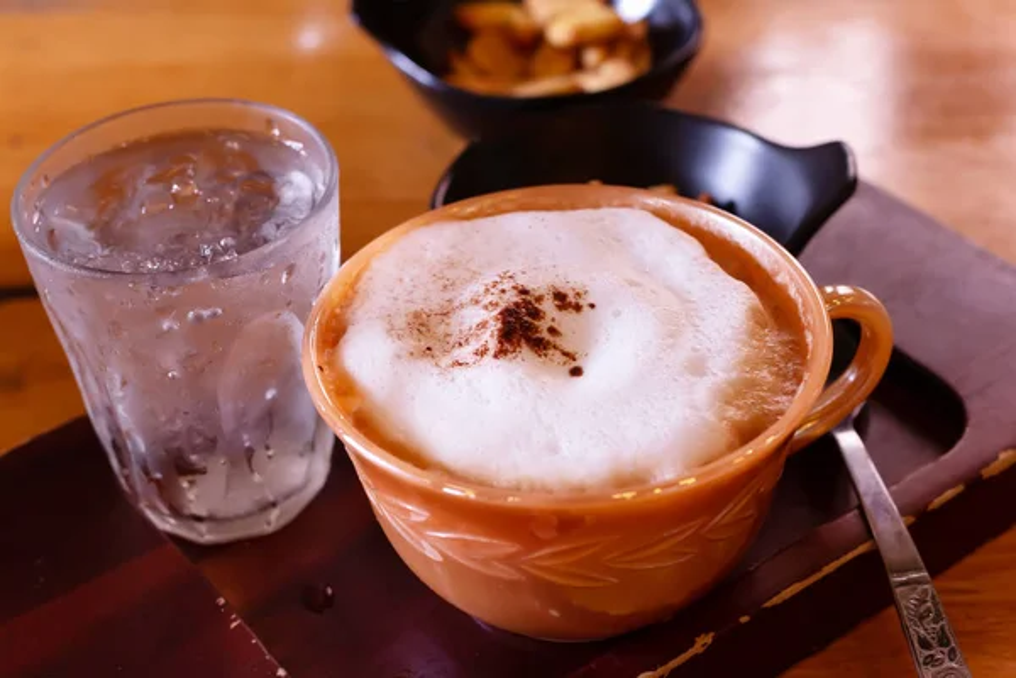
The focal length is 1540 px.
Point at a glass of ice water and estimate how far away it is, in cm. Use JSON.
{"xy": [192, 304], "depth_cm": 31.5}
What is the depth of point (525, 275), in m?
0.313
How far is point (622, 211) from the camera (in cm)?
33.1
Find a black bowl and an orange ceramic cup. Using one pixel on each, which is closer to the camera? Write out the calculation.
Black bowl: pixel (664, 158), depth ≈ 42.3 cm
Orange ceramic cup: pixel (629, 522), depth ≈ 27.2 cm
Comparison: 27.2 < 42.3
Closer: orange ceramic cup
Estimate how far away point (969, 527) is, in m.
0.333
